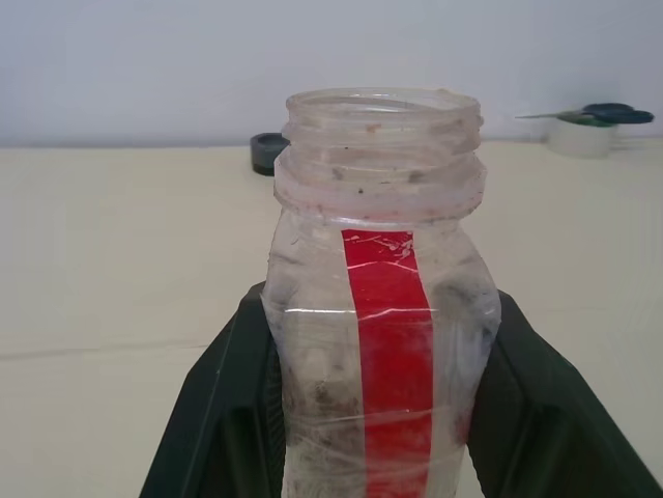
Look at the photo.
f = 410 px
the bottle at 377,311 z-depth - 6 centimetres
the surface at 474,422 z distance from camera - 7 centimetres
distance camera to the plain red strip at 393,353 - 6 centimetres
range the plain red strip at 393,353 to the surface at 495,302 - 2 centimetres
